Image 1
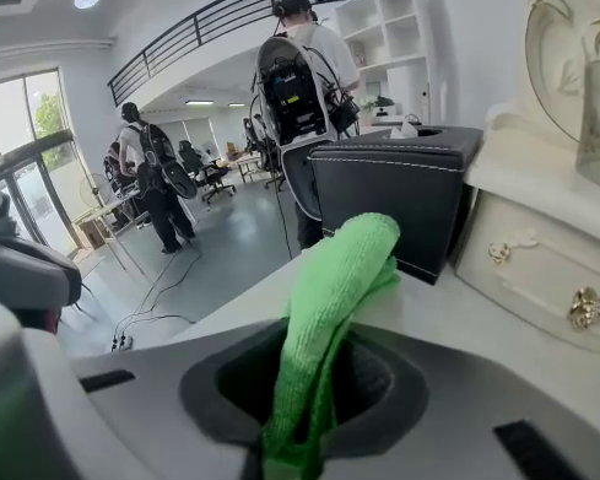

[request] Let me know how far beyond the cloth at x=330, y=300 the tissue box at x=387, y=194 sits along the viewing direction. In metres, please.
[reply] 0.05 m
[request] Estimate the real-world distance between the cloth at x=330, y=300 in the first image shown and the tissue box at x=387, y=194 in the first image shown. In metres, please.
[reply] 0.09 m
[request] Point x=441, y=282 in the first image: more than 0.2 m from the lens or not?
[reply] no
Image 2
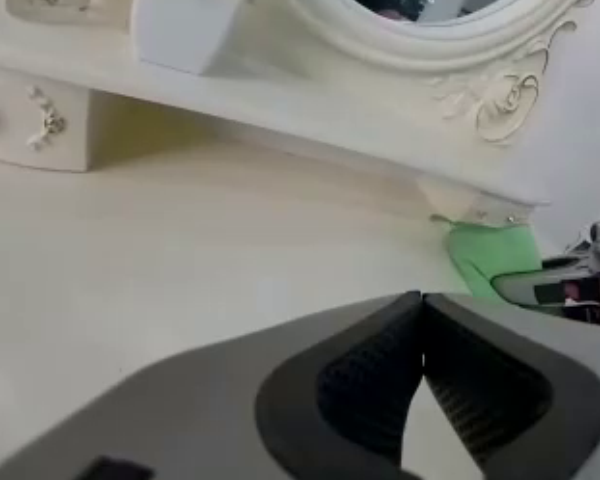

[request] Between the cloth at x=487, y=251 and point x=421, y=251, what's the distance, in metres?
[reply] 0.07 m
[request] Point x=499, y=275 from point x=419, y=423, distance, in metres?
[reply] 0.17 m
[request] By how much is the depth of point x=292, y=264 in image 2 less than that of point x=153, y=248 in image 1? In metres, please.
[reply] 1.77 m
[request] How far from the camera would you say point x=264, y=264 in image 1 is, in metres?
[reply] 1.40 m
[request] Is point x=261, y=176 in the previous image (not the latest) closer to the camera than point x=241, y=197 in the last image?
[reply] no
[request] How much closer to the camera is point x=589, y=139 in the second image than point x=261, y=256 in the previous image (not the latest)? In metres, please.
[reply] 1.12 m
